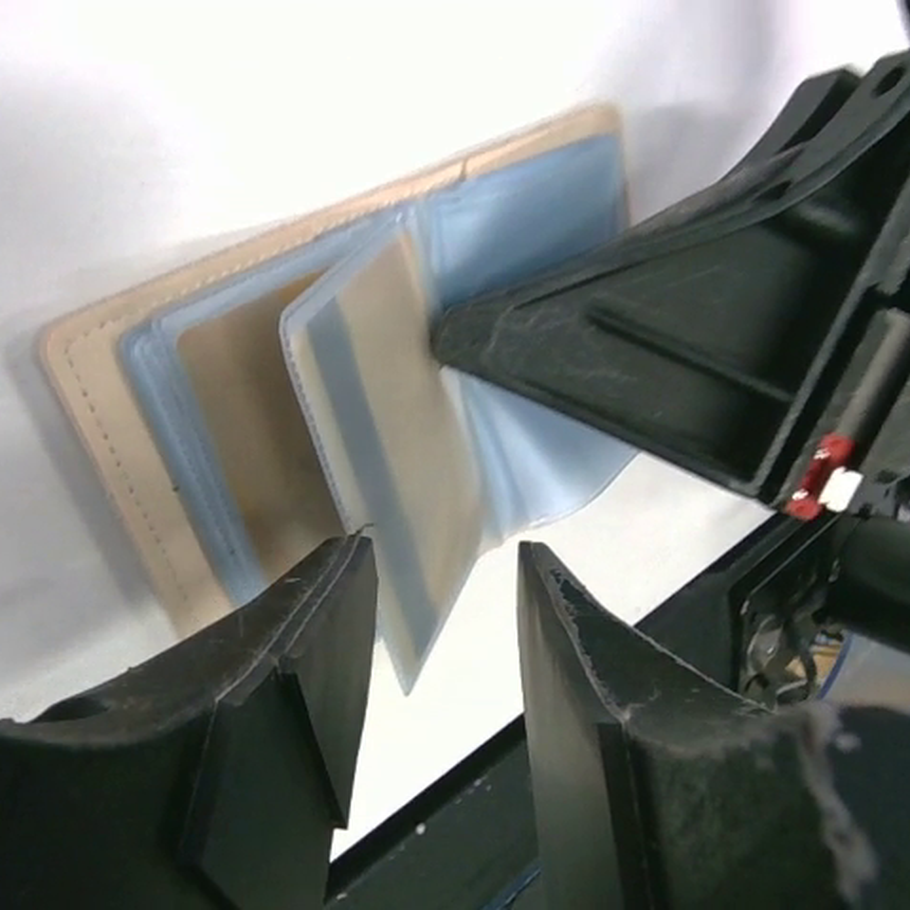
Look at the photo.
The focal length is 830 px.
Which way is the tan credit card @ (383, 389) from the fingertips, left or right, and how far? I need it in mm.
Roughly 15 millimeters left.
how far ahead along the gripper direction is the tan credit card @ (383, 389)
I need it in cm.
Roughly 4.7 centimeters.
